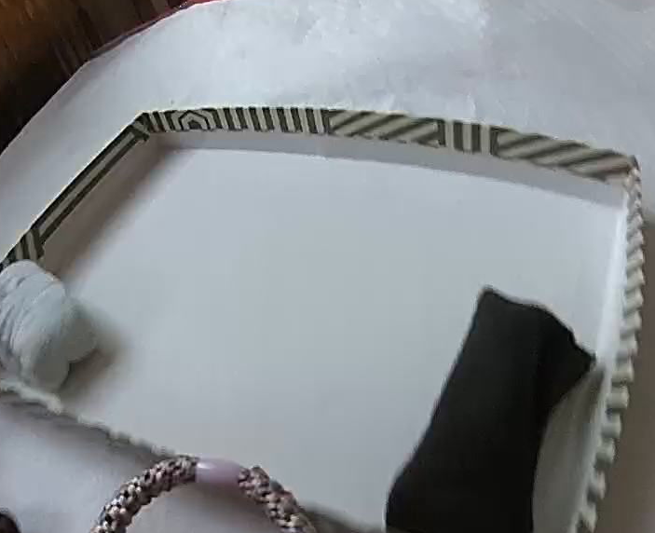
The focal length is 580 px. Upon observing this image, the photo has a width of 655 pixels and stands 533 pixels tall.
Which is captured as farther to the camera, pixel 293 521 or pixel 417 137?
pixel 417 137

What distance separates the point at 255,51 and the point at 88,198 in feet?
0.626

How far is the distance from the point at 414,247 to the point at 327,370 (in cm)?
8.5

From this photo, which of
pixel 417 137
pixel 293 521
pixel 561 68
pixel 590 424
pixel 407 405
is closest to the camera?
pixel 293 521

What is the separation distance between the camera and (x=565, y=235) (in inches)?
11.21

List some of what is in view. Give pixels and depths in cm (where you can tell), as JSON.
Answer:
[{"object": "pale blue scrunchie", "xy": [32, 323], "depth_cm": 26.2}, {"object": "braided pink-grey rope bracelet", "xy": [190, 491]}, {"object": "black pouch", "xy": [488, 435], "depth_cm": 18.0}]

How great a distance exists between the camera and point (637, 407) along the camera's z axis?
0.211 meters

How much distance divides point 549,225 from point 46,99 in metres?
0.637

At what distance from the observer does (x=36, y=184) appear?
0.440 metres

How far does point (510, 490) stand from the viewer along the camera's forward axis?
0.168 metres

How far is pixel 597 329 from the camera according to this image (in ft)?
0.790

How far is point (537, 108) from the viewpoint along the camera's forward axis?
0.363 metres

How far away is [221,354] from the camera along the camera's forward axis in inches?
10.51

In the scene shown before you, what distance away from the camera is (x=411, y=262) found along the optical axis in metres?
0.287

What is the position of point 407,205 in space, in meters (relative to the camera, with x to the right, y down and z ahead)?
(0.044, -0.035, 0.319)

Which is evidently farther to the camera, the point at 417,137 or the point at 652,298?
the point at 417,137

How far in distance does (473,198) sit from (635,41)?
0.205 metres

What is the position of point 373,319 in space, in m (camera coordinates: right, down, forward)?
(0.021, 0.024, 0.265)
